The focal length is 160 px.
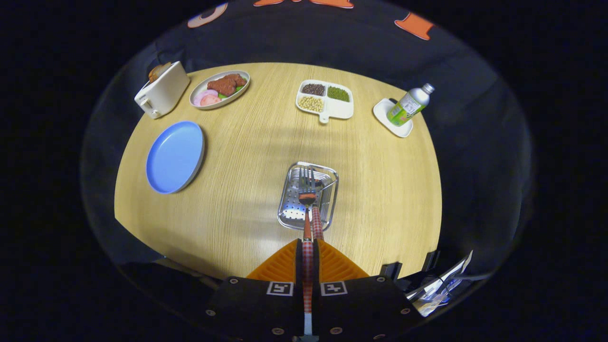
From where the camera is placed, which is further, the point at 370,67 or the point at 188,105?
the point at 370,67

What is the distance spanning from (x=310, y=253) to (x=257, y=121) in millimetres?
334

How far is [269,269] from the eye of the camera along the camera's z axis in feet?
0.287

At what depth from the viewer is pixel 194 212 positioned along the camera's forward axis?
0.843 feet

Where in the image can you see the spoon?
[317,221]

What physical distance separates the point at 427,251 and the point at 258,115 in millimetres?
611

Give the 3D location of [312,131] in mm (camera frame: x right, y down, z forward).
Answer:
(9, -119, 337)

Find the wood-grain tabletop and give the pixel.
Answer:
[247,190]

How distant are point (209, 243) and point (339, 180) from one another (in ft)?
1.017

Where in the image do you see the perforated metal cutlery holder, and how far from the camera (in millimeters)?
(333, 178), 309 millimeters

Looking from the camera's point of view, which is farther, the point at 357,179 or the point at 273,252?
the point at 357,179

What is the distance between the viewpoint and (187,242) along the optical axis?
23.4 centimetres

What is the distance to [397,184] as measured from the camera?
12.69 inches

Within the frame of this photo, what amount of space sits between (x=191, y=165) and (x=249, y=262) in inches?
10.41

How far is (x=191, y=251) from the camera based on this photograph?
230 mm

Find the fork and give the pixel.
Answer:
(307, 188)

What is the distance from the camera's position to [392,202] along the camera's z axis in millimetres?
308

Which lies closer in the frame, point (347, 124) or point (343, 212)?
point (343, 212)

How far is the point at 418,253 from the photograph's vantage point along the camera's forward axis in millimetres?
278

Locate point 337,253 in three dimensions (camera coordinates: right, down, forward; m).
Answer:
(0.023, 0.070, 0.109)

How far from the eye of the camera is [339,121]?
35.4 cm

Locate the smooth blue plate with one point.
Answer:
(174, 156)
